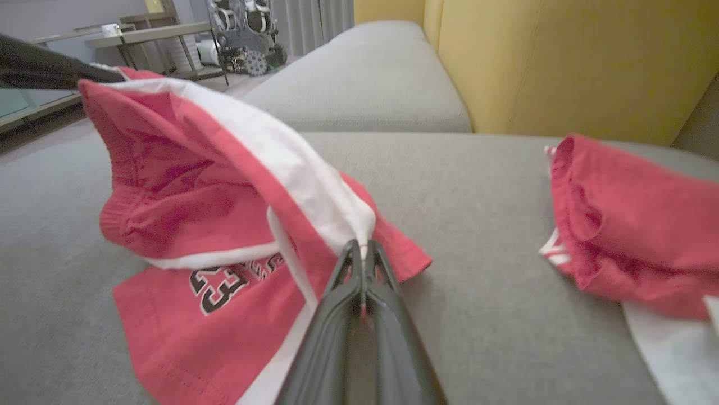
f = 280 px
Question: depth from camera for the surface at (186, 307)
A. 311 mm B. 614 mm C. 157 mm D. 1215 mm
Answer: C.

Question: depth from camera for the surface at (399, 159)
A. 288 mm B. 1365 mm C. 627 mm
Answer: A.

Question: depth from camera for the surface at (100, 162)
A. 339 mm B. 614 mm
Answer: A.

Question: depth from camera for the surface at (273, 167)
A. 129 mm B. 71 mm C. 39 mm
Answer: A.

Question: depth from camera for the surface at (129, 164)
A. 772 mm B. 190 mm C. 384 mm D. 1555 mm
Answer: B.

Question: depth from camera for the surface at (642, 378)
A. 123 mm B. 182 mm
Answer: A.

